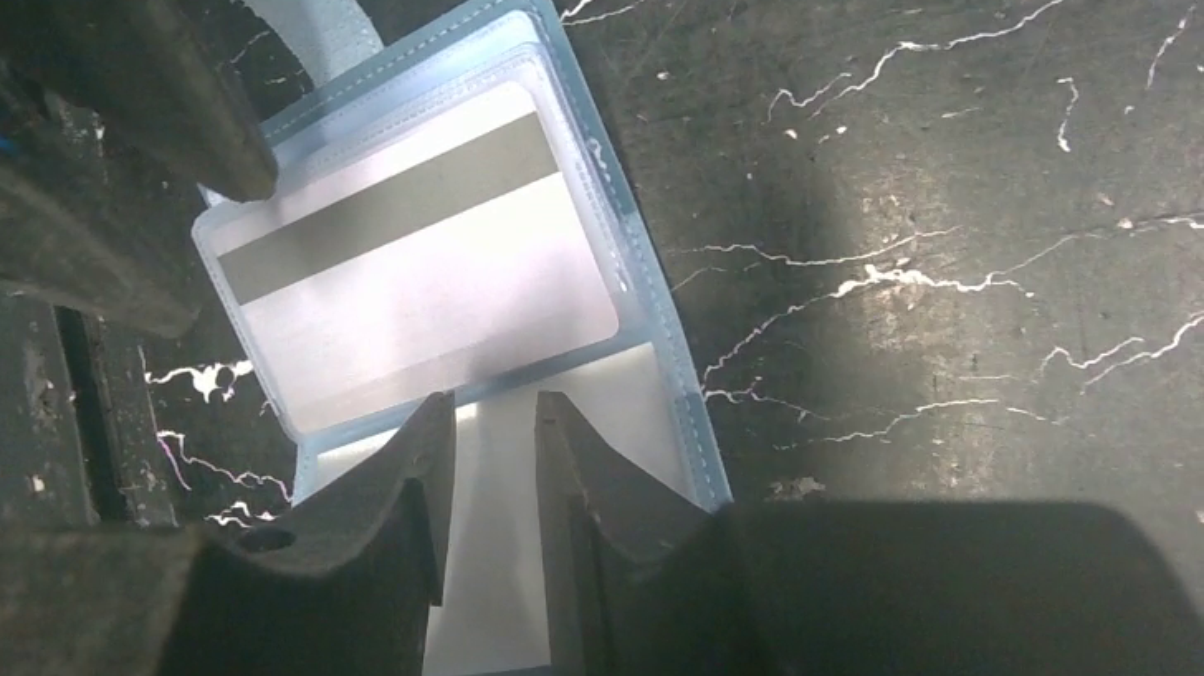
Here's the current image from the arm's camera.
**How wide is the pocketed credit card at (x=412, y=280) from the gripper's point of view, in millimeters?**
55 millimeters

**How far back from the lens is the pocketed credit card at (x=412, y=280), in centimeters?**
16.0 centimeters

